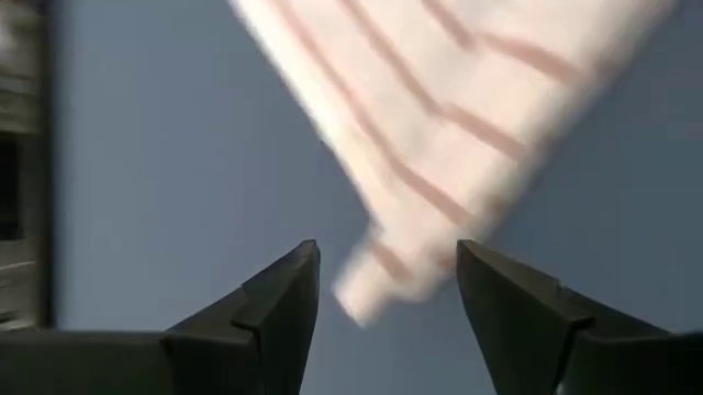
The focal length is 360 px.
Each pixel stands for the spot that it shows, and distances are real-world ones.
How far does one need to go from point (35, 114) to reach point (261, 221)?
31.1 cm

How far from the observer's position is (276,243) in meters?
0.232

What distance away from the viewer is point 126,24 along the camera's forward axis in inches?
12.36

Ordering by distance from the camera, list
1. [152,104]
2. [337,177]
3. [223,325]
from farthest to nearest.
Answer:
[152,104]
[337,177]
[223,325]

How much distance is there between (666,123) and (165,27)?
1.108ft

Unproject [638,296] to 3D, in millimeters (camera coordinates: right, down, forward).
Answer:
(118, 39, 146)

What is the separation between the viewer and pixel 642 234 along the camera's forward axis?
0.146 m

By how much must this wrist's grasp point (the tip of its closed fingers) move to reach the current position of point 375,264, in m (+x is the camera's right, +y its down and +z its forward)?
(0.002, 0.016, 0.089)

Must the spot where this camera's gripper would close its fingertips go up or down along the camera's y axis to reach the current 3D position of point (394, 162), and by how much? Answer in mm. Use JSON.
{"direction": "up", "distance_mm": 40}

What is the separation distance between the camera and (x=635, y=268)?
0.147m

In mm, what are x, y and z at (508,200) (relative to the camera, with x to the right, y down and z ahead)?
(73, -1, 168)

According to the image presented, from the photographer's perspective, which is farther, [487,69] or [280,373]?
[487,69]

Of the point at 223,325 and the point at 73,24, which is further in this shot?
the point at 73,24

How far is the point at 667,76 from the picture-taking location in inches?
5.70

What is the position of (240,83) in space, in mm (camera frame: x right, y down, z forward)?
(-81, -84, 251)

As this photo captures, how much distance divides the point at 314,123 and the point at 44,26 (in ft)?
1.196

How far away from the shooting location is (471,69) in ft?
0.567

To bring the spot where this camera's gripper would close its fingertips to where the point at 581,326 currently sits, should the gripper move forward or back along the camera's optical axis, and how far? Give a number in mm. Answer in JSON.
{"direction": "back", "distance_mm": 52}

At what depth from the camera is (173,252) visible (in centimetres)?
27.6

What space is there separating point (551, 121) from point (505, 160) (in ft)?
0.085

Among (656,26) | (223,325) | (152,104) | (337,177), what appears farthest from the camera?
(152,104)

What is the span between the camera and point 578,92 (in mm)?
156

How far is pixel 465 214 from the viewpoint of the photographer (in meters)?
0.176

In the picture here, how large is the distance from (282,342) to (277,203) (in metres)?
0.168

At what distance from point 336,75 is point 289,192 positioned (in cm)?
7.8

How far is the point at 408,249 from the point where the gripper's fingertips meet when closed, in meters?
0.082

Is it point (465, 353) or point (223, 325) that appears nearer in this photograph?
point (223, 325)
